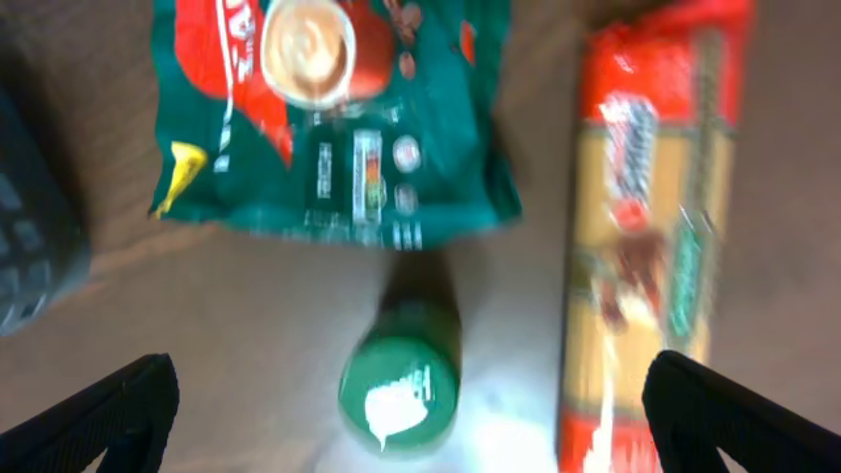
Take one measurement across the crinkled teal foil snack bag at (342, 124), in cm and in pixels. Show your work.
Actual span: about 20.9 cm
Edges: (158, 124), (490, 124)
Span in pixels = 490 - 158 = 332 px
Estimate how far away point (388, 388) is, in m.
0.23
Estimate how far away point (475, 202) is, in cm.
22.9
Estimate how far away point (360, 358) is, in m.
0.23
